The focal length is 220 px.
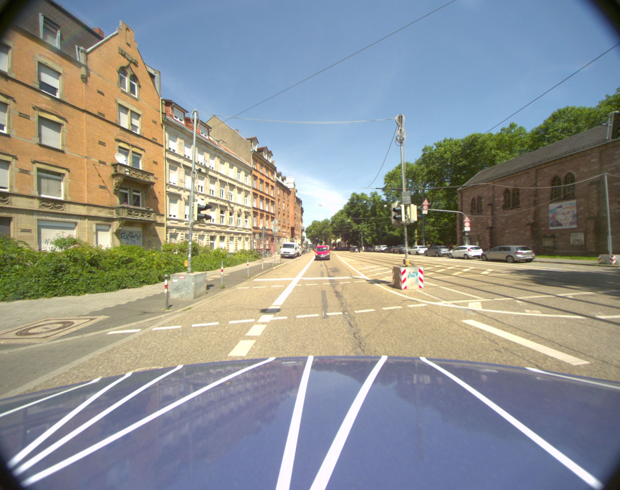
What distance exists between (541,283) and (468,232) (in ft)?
87.5

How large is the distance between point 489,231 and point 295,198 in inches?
1610

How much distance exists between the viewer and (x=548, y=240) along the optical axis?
865 inches

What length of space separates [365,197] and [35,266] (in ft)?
236

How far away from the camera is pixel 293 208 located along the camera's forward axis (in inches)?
2125

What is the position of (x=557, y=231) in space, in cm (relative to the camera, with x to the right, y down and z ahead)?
(2421, -156, 2138)

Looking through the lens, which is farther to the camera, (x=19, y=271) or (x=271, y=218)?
(x=271, y=218)

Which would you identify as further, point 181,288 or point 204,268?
point 204,268

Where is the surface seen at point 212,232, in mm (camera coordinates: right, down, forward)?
(-12554, -1868, 27747)

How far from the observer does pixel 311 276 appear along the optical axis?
478 inches

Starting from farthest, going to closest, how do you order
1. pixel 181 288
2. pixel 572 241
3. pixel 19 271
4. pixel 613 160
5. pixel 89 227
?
pixel 572 241 → pixel 613 160 → pixel 89 227 → pixel 19 271 → pixel 181 288

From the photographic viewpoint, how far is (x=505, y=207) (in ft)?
86.6

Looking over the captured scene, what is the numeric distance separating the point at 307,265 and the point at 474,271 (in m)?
12.8

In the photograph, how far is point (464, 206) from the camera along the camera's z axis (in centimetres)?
3218

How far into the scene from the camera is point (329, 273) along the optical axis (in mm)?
13535

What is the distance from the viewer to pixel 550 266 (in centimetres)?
1599

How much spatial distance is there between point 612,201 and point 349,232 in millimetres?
58900

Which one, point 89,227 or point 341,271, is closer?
point 341,271

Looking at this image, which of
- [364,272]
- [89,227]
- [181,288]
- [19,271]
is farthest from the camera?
[89,227]

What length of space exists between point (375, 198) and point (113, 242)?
6672 cm

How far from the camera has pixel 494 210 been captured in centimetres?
2747

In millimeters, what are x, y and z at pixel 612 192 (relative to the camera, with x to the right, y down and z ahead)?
(24691, -4512, 17813)

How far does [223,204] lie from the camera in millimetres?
29623
